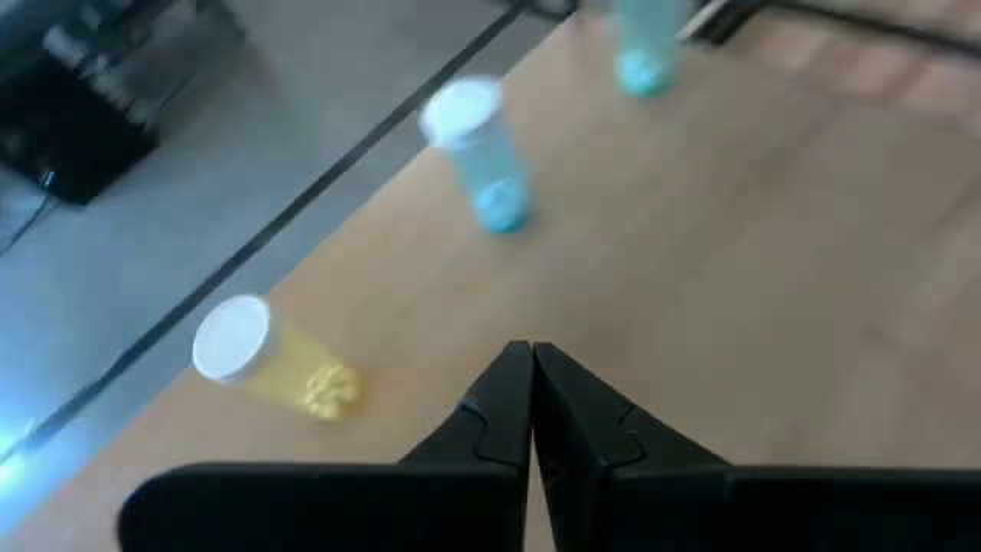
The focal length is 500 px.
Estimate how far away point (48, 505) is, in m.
0.211
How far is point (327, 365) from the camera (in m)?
0.183
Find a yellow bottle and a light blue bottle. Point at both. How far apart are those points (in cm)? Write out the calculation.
Yellow bottle: at (270, 361), depth ≈ 15.2 cm
Light blue bottle: at (483, 154), depth ≈ 17.5 cm
Difference across the image ≈ 9.5 cm
Depth difference = 17.5 − 15.2 = 2.3 cm
Straight-line distance = √(difference across the image² + depth difference²) = √(9.5² + 2.3²) = 9.8 cm
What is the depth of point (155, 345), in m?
1.671
